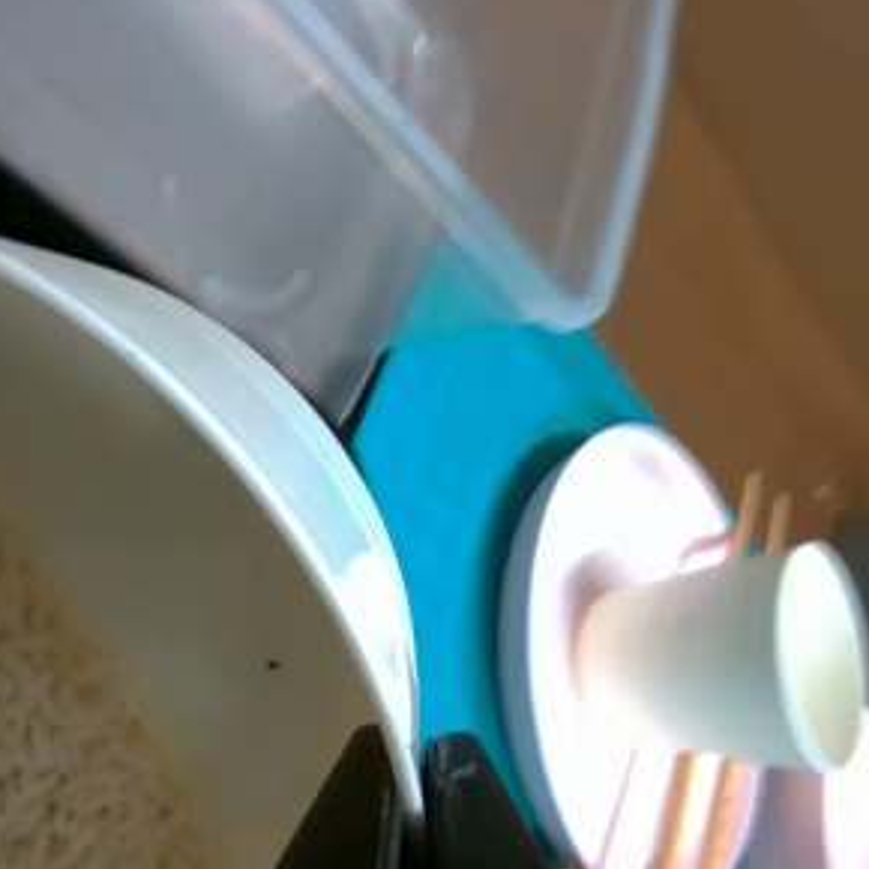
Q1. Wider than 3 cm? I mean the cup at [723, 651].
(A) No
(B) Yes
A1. B

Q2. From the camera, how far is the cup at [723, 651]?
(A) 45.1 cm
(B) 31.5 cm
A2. B

